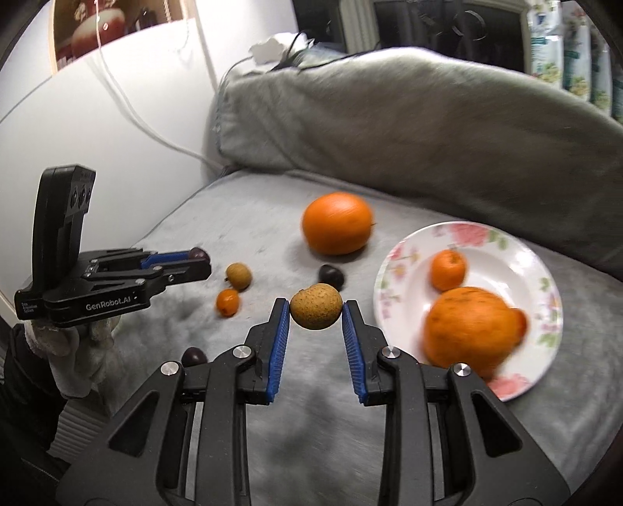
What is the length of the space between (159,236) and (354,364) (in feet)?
1.359

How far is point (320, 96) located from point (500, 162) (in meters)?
0.243

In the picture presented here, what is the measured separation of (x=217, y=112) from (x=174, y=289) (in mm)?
353

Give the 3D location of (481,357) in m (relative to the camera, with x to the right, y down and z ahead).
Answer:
(0.094, 0.063, 0.099)

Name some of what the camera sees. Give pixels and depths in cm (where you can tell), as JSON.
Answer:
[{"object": "small brown fruit", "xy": [316, 306], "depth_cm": 11.6}, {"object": "mandarin", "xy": [448, 269], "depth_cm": 18.2}, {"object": "rough orange", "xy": [469, 331], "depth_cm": 10.7}, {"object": "floral plate", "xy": [537, 269]}]

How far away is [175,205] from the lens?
0.437 meters

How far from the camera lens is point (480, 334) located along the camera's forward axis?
102 millimetres

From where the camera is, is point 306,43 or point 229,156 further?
point 229,156

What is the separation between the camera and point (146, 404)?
48 mm

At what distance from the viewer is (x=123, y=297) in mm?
113

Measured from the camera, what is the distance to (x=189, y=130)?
40.6cm

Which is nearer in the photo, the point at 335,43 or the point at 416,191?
the point at 416,191

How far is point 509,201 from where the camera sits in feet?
0.707

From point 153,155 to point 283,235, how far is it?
12.55 inches

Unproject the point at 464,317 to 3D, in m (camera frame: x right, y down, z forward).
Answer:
(0.087, 0.041, 0.114)

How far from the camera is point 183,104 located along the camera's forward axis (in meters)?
0.370

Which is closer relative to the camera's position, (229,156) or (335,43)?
(229,156)

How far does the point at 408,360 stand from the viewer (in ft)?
0.236
